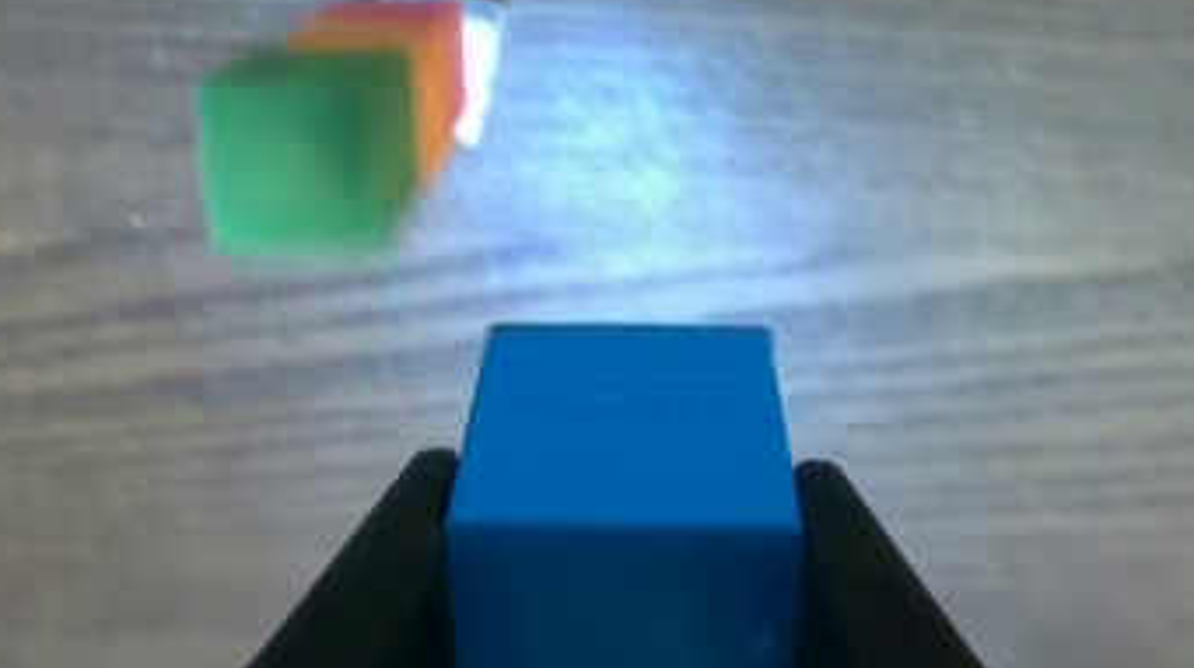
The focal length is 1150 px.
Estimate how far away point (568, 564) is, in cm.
8.1
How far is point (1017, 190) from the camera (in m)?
0.268
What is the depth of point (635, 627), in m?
0.083
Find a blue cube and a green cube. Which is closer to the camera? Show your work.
Blue cube: pixel (628, 519), depth ≈ 8.1 cm
Green cube: pixel (309, 110), depth ≈ 16.5 cm
Compare the depths: 8.1 < 16.5
Closer: blue cube
